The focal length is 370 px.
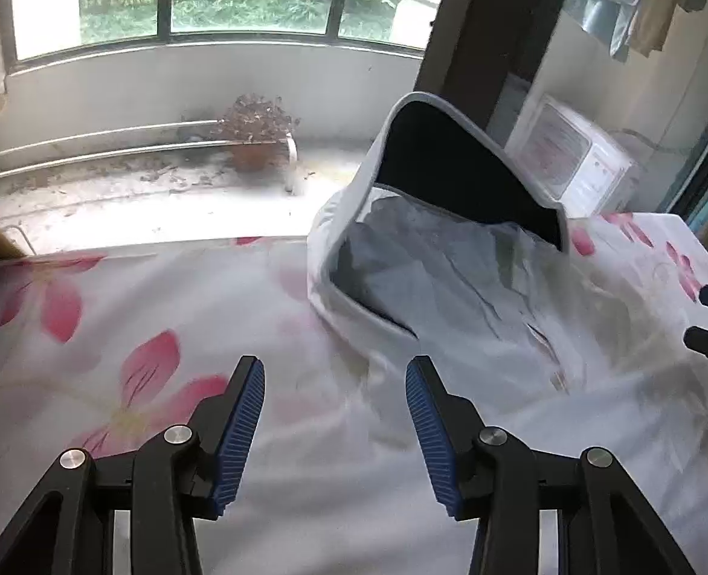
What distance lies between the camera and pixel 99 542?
0.051 meters

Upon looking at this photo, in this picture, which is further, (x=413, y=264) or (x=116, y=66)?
(x=116, y=66)

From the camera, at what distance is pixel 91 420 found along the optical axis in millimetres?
146

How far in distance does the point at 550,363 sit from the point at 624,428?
80 millimetres

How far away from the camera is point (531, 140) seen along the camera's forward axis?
6.308ft

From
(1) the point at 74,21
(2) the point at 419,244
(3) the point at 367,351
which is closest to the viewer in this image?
(3) the point at 367,351

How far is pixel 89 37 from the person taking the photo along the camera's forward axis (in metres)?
0.988

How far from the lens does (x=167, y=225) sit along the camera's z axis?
46.52 inches

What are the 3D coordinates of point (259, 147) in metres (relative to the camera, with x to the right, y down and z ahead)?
(-0.364, -0.542, 1.355)

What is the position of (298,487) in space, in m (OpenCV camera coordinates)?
(-0.025, 0.095, 0.159)

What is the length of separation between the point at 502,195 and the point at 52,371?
0.322 metres

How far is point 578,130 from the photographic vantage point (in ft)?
5.286

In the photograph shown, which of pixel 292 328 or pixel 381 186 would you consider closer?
pixel 292 328

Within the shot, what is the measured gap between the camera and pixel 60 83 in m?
0.991

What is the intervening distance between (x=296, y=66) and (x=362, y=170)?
146.1cm

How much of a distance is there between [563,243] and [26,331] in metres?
0.398

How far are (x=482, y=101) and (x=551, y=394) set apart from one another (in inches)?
9.25

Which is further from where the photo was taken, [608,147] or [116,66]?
[608,147]

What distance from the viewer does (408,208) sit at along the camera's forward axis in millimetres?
290

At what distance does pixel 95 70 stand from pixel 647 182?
101.96 inches

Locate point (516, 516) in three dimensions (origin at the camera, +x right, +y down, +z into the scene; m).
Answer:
(0.032, 0.044, 0.057)

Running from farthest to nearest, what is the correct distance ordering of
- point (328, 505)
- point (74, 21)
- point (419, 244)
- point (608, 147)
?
point (608, 147)
point (74, 21)
point (419, 244)
point (328, 505)

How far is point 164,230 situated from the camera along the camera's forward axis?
116.8 cm
